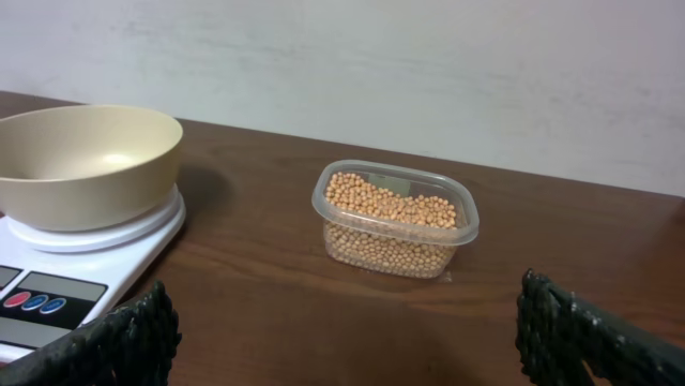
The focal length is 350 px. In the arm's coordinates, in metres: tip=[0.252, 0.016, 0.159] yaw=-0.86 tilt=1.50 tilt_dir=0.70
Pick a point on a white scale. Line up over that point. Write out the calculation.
White scale: pixel (70, 271)
Spot straight below the gripper: below the image
Offset right in the image ≈ -0.205 m
Offset up in the image ≈ 0.145 m
Image right, in the arm's axes = (cos(yaw), sin(yaw)) = (cos(-0.86), sin(-0.86)) = (0.652, -0.758)
Image up, in the arm's axes = (-sin(yaw), cos(yaw)) = (0.758, 0.652)
Move = offset right × image right + offset up × image up = -0.205 × (0.652, -0.758) + 0.145 × (0.758, 0.652) = (-0.024, 0.250) m
Target = tip + move = (0.252, 0.016) + (-0.024, 0.250) = (0.228, 0.266) m
Length of the move = √((-0.024)² + 0.250²) = 0.251 m
Lined up before the move (within 0.02 m)? 0.251 ≥ 0.02, so no
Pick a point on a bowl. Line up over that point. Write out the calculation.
Bowl: pixel (89, 156)
Spot straight below the gripper: below the image
Offset right in the image ≈ -0.262 m
Offset up in the image ≈ 0.275 m
Image right, in the arm's axes = (cos(yaw), sin(yaw)) = (cos(-0.86), sin(-0.86)) = (0.652, -0.758)
Image up, in the arm's axes = (-sin(yaw), cos(yaw)) = (0.758, 0.652)
Move = offset right × image right + offset up × image up = -0.262 × (0.652, -0.758) + 0.275 × (0.758, 0.652) = (0.038, 0.378) m
Target = tip + move = (0.252, 0.016) + (0.038, 0.378) = (0.290, 0.394) m
Length of the move = √(0.038² + 0.378²) = 0.380 m
Lined up before the move (within 0.02 m)? 0.380 ≥ 0.02, so no
